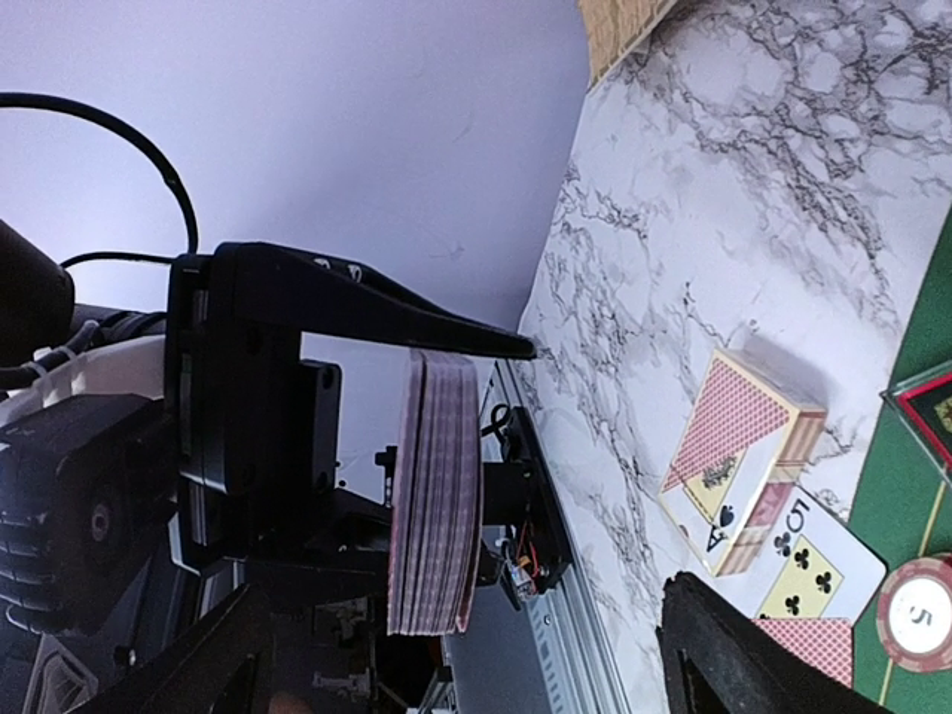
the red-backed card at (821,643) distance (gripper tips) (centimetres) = 16.7
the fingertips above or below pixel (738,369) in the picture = below
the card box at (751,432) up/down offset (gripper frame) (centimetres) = down: 2.8
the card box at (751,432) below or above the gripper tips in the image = above
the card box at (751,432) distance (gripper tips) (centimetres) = 16.0
